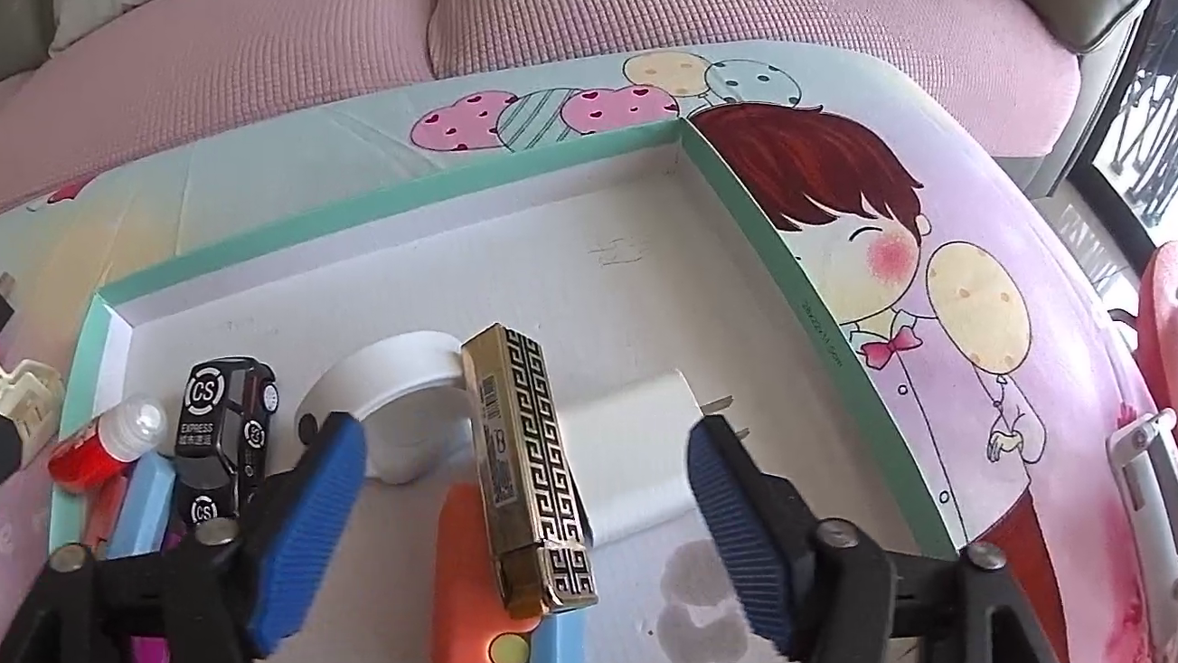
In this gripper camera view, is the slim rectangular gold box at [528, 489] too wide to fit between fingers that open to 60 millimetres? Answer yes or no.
No

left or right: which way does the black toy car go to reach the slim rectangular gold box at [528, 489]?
Right

